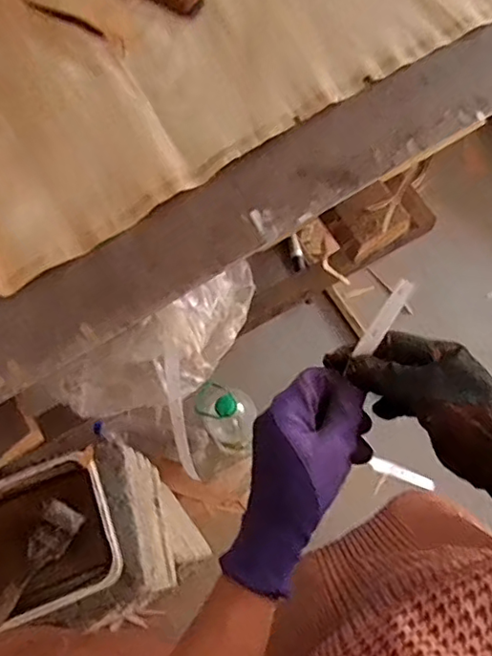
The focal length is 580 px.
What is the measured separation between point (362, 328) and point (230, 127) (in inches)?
37.80

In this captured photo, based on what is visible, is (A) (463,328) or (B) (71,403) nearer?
(B) (71,403)

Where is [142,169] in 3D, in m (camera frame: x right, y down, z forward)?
(-0.094, -0.145, 0.544)

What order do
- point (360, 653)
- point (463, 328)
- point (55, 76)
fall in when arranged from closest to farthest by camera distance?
point (360, 653), point (55, 76), point (463, 328)

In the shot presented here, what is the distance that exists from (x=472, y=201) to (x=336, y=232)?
98.2 cm

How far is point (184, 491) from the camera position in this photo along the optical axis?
4.354 ft

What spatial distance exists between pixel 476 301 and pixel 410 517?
0.904 metres

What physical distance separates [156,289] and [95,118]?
0.606 feet

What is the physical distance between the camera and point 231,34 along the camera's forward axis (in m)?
0.586

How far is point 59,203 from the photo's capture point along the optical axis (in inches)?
21.48

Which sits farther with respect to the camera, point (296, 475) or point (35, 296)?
point (35, 296)

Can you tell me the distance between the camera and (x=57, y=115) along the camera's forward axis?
57.4 cm

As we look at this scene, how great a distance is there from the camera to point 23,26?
23.93 inches

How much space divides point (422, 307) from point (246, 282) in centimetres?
90.9

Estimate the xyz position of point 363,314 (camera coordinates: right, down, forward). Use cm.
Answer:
(29.8, -3.3, 146.3)

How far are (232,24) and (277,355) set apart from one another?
40.39 inches

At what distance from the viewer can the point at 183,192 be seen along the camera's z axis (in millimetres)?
533

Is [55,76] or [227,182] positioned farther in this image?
[55,76]

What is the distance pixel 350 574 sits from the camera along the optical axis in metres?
0.534

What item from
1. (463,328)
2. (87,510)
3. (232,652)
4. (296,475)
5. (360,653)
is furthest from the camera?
(463,328)

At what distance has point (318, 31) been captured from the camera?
577mm

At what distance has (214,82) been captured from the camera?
56.6cm

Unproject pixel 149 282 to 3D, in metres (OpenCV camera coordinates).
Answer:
(-0.085, -0.040, 0.518)
